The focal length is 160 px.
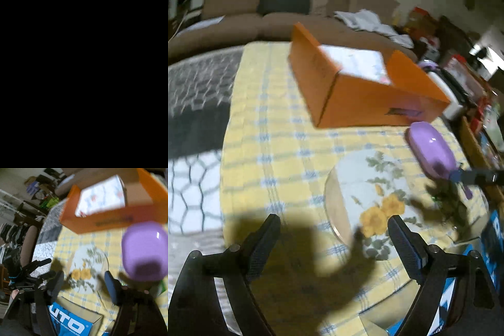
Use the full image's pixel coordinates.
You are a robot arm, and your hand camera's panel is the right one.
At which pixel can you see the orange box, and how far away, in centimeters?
[364, 103], 19.1 centimeters

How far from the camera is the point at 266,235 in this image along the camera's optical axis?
84mm

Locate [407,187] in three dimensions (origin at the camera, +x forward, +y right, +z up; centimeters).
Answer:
(22.2, 10.8, -2.8)

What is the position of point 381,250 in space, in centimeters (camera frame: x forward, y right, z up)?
(16.3, 5.4, -9.5)

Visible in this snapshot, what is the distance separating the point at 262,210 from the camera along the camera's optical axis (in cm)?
14.4

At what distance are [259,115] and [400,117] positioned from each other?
0.226m

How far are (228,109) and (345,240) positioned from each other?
0.239m

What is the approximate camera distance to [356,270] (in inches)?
5.63

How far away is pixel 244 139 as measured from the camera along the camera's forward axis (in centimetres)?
17.1

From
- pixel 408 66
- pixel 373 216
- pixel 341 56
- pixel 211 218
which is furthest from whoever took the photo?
pixel 408 66

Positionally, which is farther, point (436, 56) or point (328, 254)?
point (436, 56)

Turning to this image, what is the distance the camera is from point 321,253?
5.61 inches

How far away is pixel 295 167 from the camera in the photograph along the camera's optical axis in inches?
6.99

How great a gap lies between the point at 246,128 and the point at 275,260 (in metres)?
0.160

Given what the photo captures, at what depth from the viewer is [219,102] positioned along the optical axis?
0.188m

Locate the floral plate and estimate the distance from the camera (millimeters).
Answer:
(356, 178), 198 millimeters

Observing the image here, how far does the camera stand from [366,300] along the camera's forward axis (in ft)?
0.416

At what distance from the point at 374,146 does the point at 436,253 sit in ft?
0.621

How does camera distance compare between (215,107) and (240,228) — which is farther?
(215,107)
